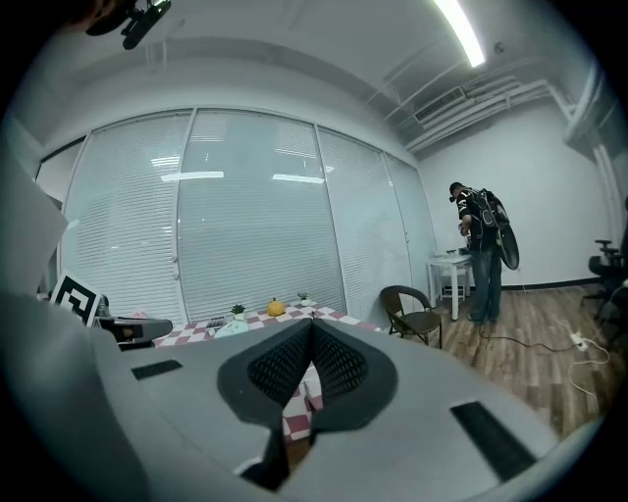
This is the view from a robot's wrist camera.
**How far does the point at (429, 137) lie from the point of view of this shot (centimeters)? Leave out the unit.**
172.8

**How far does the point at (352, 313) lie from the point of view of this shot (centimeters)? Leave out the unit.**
112.1

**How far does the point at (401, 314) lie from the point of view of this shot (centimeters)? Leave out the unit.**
124.6

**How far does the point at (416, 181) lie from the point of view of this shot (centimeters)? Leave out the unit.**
203.7

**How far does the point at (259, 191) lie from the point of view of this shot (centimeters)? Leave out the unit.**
92.9

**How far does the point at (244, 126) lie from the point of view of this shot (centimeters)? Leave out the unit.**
91.1

